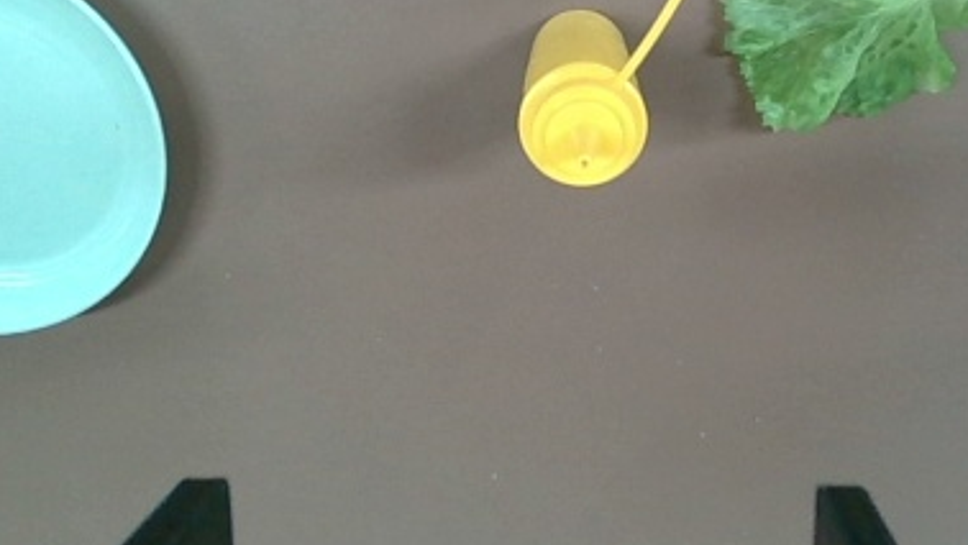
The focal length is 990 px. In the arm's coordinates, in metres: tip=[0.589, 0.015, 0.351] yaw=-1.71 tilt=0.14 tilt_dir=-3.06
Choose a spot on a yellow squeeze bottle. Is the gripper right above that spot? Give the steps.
Yellow squeeze bottle: at (582, 116)
Going straight down, the gripper lands at: (545, 174)
Gap right in the image ≈ 0.013 m
Gap up in the image ≈ 0.021 m
Image right, in the arm's axes = (cos(yaw), sin(yaw)) = (cos(-1.71), sin(-1.71)) = (-0.139, -0.990)
Image up, in the arm's axes = (-sin(yaw), cos(yaw)) = (0.990, -0.139)
Move = gap right × image right + gap up × image up = 0.013 × (-0.139, -0.990) + 0.021 × (0.990, -0.139) = (0.019, -0.016) m
Target = tip + move = (0.589, 0.015) + (0.019, -0.016) = (0.608, -0.001) m
Distance to move = √(0.019² + (-0.016)²) = 0.025 m
Lined up (within 0.02 m)? 0.025 ≥ 0.02, so no
